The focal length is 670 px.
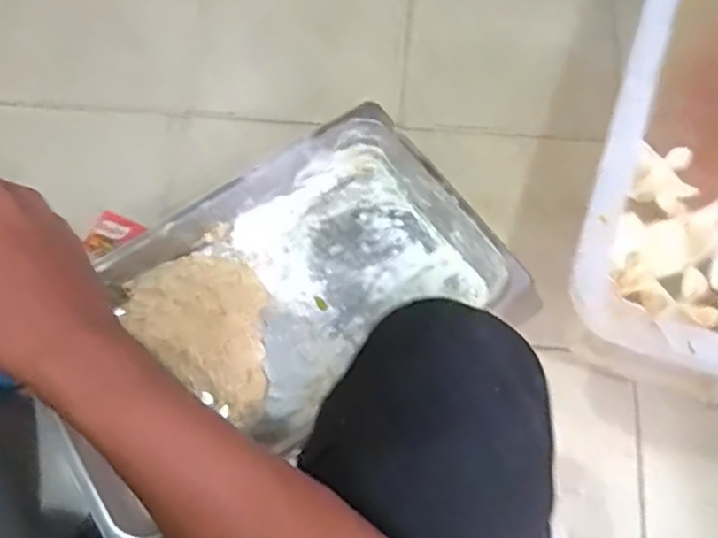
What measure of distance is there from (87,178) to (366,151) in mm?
465

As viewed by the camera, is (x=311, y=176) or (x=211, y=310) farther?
(x=311, y=176)

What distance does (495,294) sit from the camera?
783 millimetres

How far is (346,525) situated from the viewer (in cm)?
28.0

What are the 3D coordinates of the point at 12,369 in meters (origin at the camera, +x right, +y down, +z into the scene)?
(-0.149, 0.043, 0.289)

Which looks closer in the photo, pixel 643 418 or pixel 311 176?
pixel 643 418

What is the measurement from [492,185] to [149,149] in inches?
20.72

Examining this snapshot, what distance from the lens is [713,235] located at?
1.949 feet

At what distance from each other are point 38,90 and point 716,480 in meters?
1.42

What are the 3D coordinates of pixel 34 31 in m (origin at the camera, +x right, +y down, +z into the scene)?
(-0.631, -0.461, 1.319)

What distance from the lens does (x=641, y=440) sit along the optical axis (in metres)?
0.74

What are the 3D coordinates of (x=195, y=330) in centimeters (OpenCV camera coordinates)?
(-19.4, 7.3, 79.4)

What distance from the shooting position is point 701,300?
57.0 centimetres

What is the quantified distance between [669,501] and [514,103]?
0.71 meters

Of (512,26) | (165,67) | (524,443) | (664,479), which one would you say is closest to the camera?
(524,443)

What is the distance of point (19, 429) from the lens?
0.78 metres

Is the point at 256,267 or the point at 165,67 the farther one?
the point at 165,67

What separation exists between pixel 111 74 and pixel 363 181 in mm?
772

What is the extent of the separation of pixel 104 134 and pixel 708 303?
85.1 centimetres

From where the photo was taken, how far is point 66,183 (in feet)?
3.49

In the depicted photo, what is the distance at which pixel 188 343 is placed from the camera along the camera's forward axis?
78.1 cm

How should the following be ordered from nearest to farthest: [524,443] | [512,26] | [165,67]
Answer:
[524,443], [512,26], [165,67]

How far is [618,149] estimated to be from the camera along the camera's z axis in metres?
0.54
